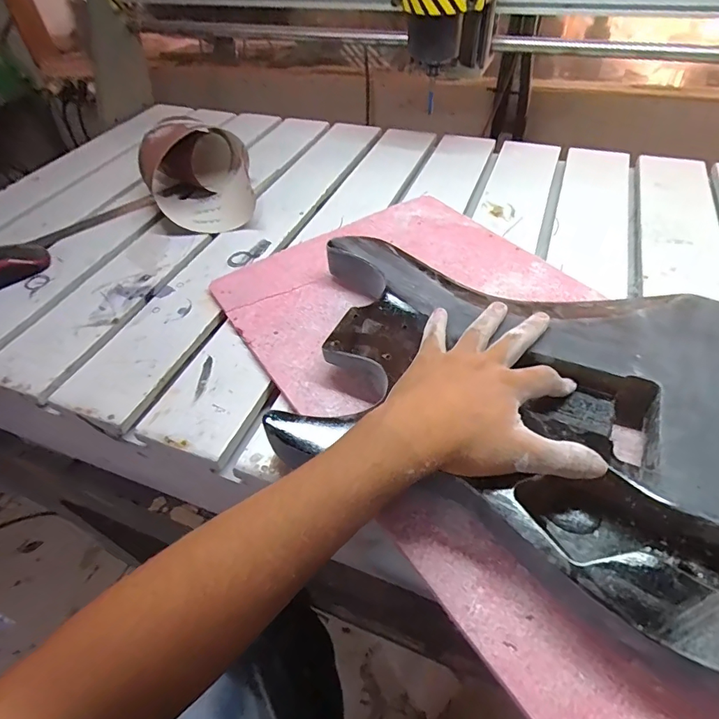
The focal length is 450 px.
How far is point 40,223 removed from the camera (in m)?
0.714

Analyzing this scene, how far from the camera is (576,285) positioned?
19.32 inches

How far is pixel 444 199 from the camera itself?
670mm

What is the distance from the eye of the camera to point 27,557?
1.137 m

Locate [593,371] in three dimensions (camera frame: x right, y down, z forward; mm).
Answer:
(186, 10, 361)

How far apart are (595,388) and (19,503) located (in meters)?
1.401

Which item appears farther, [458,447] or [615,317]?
[615,317]

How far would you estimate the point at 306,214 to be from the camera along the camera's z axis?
63.4cm

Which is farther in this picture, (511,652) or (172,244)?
(172,244)

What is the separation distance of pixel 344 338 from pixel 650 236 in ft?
1.392

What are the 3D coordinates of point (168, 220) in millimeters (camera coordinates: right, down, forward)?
(-262, -190, 622)

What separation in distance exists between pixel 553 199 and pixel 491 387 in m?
0.446

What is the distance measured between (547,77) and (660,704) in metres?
1.004

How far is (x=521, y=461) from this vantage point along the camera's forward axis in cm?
28.7

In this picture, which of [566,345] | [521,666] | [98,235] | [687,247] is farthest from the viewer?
[98,235]

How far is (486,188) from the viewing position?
0.656 meters

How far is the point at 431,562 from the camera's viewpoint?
307mm

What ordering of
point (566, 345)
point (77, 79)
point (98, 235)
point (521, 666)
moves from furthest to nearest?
point (77, 79)
point (98, 235)
point (566, 345)
point (521, 666)

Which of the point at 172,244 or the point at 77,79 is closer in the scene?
the point at 172,244

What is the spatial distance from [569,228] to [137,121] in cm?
75.1

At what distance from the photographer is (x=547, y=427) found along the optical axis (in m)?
0.323

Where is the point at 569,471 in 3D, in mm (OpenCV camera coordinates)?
(135, 72, 291)

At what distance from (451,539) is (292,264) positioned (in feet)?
1.173
